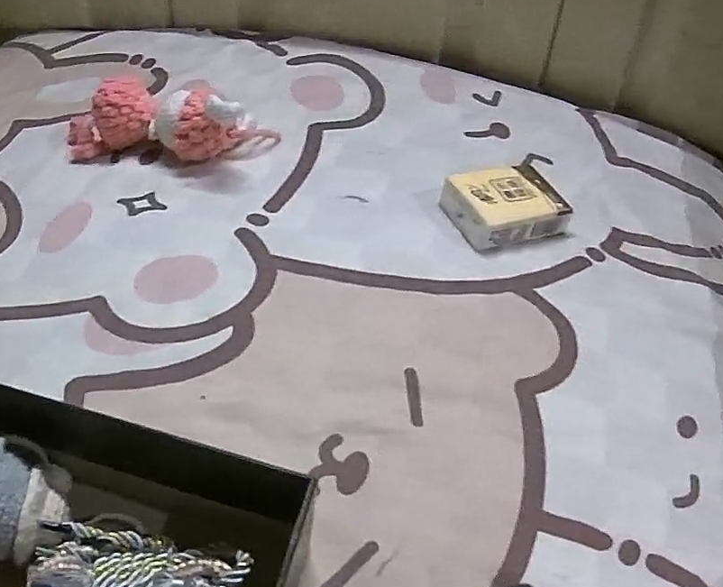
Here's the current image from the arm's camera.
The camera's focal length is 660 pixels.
What is the Euclidean distance between pixel (151, 399) and pixel (30, 151)?
Options: 18.1 in | 10.7 in
-> 10.7 in
Pixel (202, 130) is less than 34 in from camera, true?
Options: Yes | No
-> Yes
I need to know if pixel (699, 6) is closer than 40 in to the camera.
Options: Yes | No
-> Yes
Give the 3D distance separating pixel (640, 184) and pixel (699, 6).
Options: 6.5 in | 12.5 in
-> 6.5 in
12 in — is pixel (640, 184) closer than that to the camera?
Options: Yes | No
-> No
